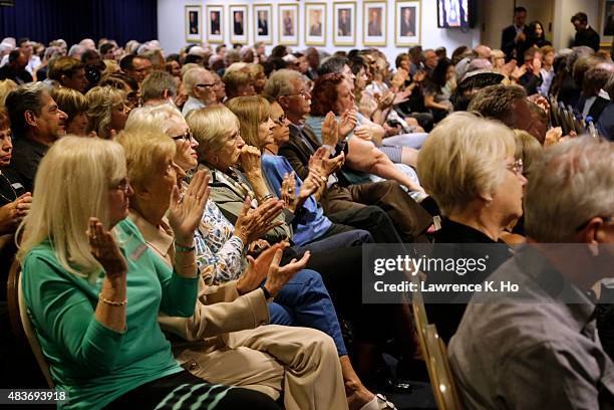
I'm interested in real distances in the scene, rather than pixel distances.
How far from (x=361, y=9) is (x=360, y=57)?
8727 mm

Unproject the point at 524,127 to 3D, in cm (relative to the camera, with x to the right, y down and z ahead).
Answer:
(106, -38, 394)

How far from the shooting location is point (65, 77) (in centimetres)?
643

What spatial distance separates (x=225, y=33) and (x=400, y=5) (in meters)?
5.02

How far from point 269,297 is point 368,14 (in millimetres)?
14555

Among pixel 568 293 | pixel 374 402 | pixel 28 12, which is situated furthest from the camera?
pixel 28 12

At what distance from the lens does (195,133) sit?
3.75 meters

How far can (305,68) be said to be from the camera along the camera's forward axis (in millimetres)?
10859

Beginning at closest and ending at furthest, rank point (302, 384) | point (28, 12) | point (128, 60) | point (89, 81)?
point (302, 384)
point (89, 81)
point (128, 60)
point (28, 12)

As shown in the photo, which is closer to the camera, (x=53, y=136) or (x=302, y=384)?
(x=302, y=384)

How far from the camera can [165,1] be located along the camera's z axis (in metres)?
21.3

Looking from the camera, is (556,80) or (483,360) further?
(556,80)

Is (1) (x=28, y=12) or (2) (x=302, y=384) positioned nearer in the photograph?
(2) (x=302, y=384)

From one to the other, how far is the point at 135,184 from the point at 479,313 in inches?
54.1

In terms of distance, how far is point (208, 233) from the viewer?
326 cm

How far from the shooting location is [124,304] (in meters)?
2.06

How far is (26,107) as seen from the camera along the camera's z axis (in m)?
4.26

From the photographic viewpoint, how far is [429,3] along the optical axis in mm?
15891

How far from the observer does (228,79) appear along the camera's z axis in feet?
23.4

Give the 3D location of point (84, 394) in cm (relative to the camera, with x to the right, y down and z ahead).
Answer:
(-60, 51, 218)

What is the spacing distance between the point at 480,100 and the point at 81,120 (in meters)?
2.32

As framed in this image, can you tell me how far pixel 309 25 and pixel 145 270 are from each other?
15.9m

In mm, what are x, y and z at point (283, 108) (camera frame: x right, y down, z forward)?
(-157, -646, 5383)
